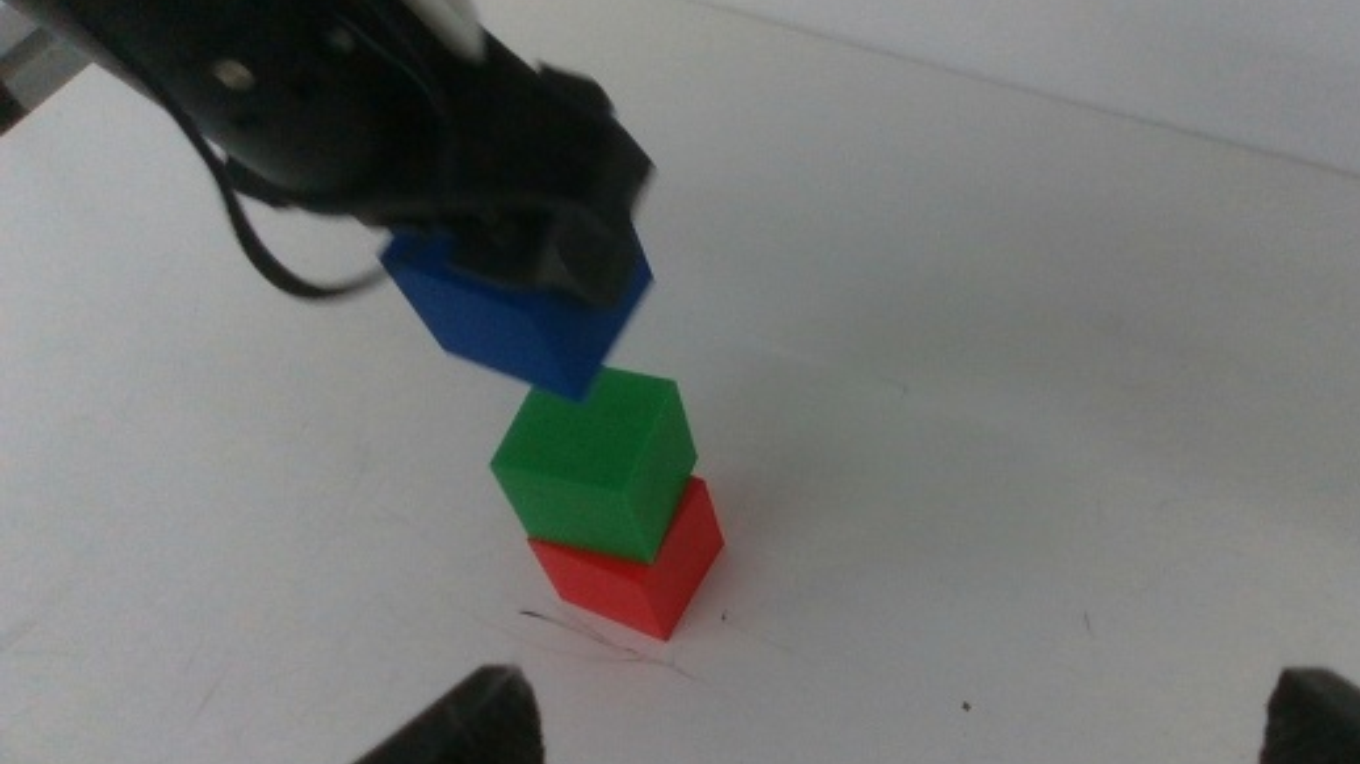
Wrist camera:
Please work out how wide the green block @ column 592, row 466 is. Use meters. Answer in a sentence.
For the green block @ column 592, row 466, the width is 0.068 m.
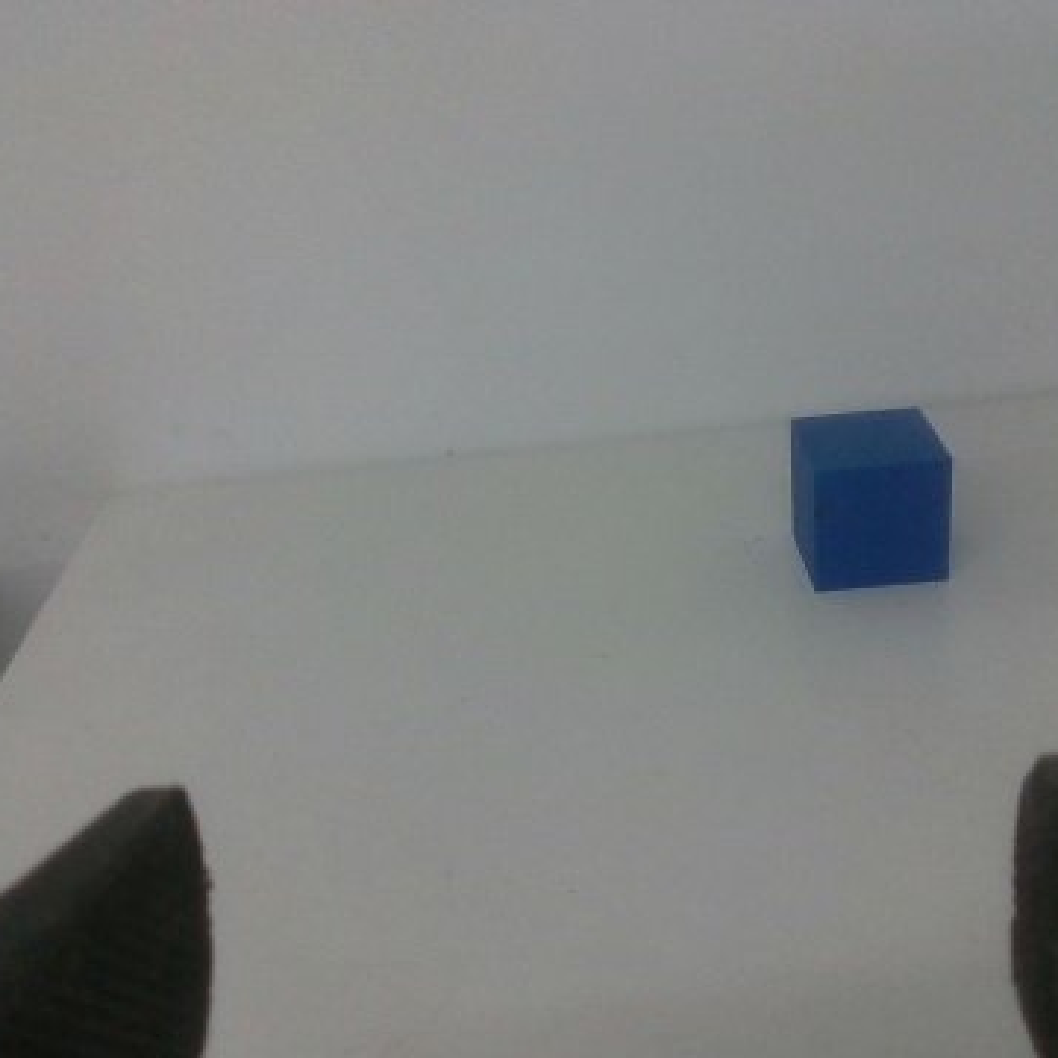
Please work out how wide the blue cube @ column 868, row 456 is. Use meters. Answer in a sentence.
For the blue cube @ column 868, row 456, the width is 0.055 m.
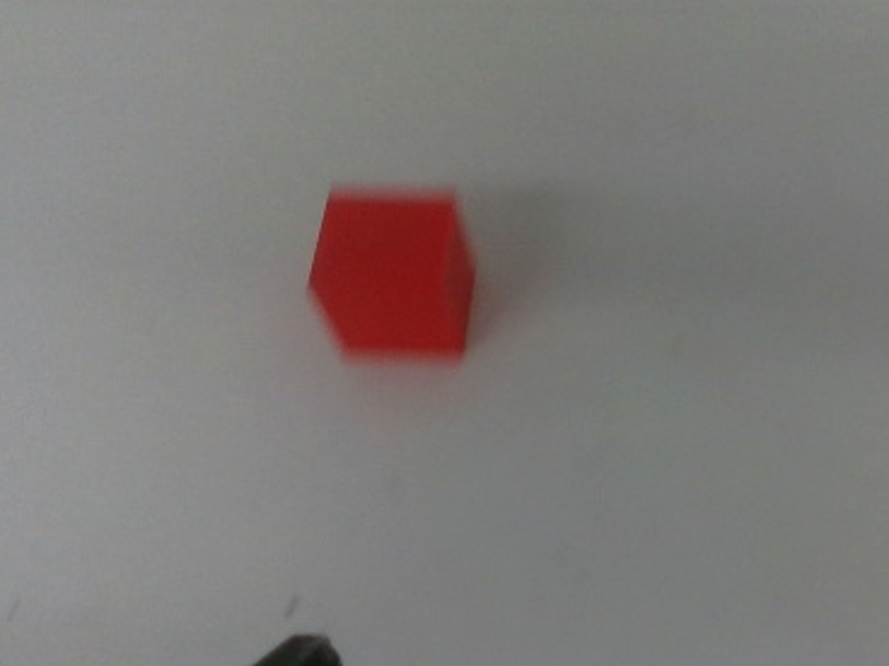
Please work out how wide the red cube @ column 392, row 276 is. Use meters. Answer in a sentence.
For the red cube @ column 392, row 276, the width is 0.064 m.
